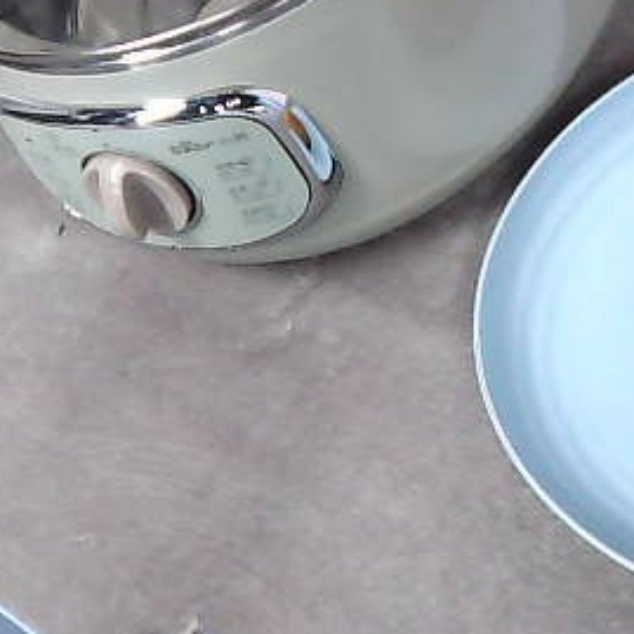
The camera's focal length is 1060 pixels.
narrower than 2 cm, the knob @ (x=144, y=201)? Return JSON.
=> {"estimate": false}
How much distance separates the camera from the knob @ (x=144, y=201)? (Unit: cm) Return JSON.
=> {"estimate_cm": 35.3}
Find the distance between the plate @ (x=621, y=225) and the camera. (Unit: cm) Return JSON.
=> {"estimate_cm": 36.2}
